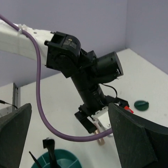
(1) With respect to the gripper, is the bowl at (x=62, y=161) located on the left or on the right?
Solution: Looks like left.
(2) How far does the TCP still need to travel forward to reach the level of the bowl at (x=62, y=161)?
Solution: 0.021m ahead.
